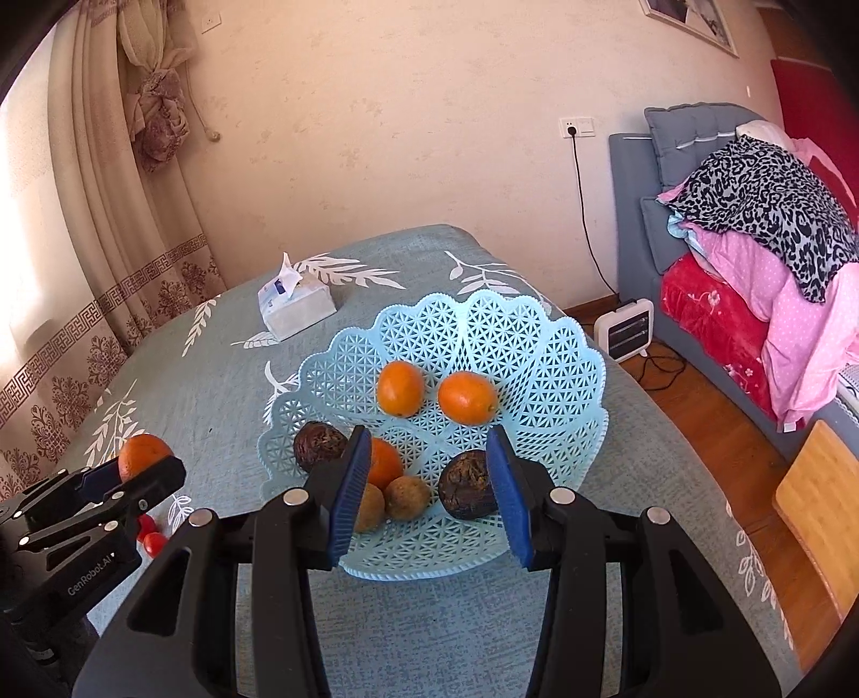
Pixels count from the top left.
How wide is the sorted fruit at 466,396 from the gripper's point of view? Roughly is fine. 0.04 metres
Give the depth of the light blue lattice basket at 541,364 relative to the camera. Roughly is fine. 0.22 metres
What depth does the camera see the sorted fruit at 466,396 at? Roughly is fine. 0.21 metres
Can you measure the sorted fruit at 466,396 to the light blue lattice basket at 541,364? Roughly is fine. 0.06 metres
